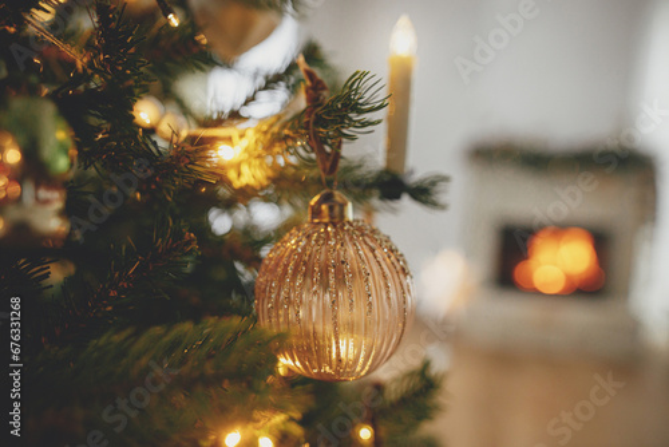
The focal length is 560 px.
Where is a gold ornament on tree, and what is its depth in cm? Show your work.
Position in the image: (333, 281)
Opposite edges: (301, 62), (344, 378)
Size in pixels = √((344 − 301)² + (378 − 62)²) = 319 px
Real size ≈ 15.6 cm
Distance from the camera = focal length × real size ÷ size in pixels = 560 × 15.6 ÷ 319 = 27.4 cm
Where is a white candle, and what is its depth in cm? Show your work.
Position in the image: (400, 93)
Opposite edges: (395, 171), (404, 15)
Size in pixels = √((404 − 395)² + (171 − 15)²) = 156 px
Real size ≈ 9.9 cm
Distance from the camera = focal length × real size ÷ size in pixels = 560 × 9.9 ÷ 156 = 35.5 cm
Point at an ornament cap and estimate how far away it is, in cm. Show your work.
Position in the image: (329, 208)
Opposite edges: (309, 209), (352, 206)
Size in pixels = √((352 − 309)² + (209 − 206)²) = 43 px
Real size ≈ 2.2 cm
Distance from the camera = focal length × real size ÷ size in pixels = 560 × 2.2 ÷ 43 = 28.7 cm
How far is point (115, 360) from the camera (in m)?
0.202
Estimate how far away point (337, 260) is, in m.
0.273
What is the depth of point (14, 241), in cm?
23.7
